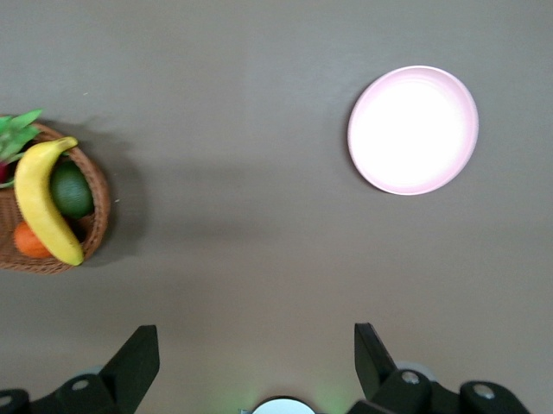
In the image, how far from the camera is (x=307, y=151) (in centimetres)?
54.9

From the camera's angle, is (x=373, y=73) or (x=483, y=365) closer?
(x=373, y=73)

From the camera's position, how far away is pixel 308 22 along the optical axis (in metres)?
0.502

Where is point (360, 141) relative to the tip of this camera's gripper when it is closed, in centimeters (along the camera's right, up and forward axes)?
(14.1, 16.6, 36.4)

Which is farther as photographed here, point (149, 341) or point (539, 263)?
point (539, 263)

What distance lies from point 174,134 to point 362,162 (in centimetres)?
30.8

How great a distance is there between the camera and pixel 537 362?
0.638 meters

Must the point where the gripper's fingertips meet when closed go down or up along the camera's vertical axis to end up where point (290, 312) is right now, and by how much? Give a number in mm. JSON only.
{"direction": "down", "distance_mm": 135}

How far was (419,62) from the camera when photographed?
0.511 metres

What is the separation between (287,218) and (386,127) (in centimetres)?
22.0

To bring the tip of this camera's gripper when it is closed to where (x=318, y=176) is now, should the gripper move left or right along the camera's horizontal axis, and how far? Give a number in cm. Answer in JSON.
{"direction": "right", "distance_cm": 7.7}

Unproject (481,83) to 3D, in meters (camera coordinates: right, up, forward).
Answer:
(0.317, 0.195, 0.516)

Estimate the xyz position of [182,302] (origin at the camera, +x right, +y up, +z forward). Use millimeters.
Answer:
(-179, -176, 625)

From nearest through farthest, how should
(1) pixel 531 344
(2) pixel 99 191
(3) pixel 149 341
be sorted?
(3) pixel 149 341 → (2) pixel 99 191 → (1) pixel 531 344

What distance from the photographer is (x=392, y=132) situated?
20.83 inches

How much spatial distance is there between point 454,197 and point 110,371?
57.7cm

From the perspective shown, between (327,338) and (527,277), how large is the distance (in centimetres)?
37.7

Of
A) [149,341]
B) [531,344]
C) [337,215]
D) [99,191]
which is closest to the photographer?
[149,341]

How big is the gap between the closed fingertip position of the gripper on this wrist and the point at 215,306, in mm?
490

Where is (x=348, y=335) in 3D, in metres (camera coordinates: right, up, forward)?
(0.133, -0.241, 0.633)

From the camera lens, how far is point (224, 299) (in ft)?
2.038

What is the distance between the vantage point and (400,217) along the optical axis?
1.880 feet

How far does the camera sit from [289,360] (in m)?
0.651

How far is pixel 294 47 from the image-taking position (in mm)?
511

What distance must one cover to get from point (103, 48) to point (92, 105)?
3.56 inches

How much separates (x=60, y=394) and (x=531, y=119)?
666mm

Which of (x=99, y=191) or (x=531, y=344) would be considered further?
(x=531, y=344)
